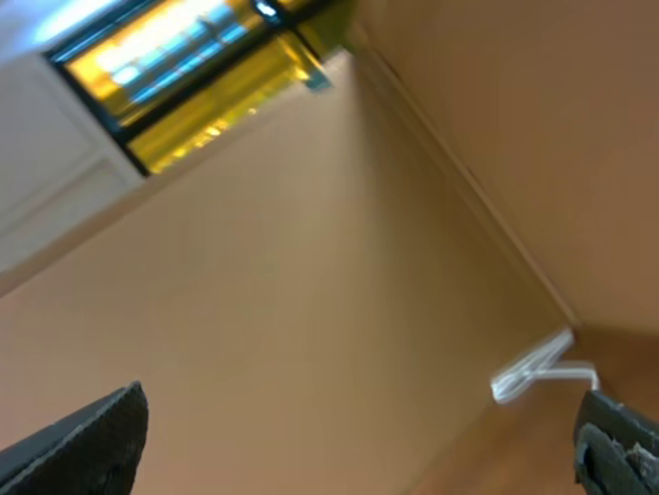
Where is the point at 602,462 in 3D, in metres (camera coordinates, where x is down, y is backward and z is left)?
(0.041, -0.081, -0.052)

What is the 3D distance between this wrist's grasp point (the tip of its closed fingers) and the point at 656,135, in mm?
552

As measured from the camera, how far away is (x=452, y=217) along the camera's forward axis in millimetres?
922

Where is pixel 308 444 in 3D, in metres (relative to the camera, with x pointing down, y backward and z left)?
(0.367, -0.834, 0.038)

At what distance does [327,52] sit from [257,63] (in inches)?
16.55

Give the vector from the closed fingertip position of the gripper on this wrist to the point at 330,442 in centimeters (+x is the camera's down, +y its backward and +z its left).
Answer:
(33.2, -74.6, 0.4)

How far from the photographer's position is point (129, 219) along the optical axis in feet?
2.703

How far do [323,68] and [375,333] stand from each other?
0.546 m

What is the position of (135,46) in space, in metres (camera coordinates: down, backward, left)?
(-1.121, -2.539, 1.077)

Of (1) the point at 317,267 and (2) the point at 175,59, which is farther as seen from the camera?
(2) the point at 175,59

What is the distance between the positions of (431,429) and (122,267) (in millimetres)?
659

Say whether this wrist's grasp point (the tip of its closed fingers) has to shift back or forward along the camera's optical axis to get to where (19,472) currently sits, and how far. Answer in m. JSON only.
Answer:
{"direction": "back", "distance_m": 0.031}

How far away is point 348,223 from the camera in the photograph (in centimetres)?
88.6

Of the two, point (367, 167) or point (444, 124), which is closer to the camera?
point (444, 124)

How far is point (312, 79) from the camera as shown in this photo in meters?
0.903

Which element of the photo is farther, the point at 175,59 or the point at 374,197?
the point at 175,59

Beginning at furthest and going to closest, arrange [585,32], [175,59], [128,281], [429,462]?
[175,59], [429,462], [128,281], [585,32]

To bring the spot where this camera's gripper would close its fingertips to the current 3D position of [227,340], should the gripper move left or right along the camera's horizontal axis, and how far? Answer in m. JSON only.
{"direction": "left", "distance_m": 0.192}

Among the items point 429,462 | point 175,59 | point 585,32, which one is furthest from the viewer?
point 175,59

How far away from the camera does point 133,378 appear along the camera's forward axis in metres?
0.798

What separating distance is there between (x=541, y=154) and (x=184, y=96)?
2.329 meters

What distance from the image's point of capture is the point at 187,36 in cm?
258.9

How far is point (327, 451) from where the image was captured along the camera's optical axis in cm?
83.8

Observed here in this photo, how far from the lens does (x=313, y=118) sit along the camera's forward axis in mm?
895

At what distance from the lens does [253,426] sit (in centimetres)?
82.2

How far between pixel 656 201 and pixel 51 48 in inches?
111.67

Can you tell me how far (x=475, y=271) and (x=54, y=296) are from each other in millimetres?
790
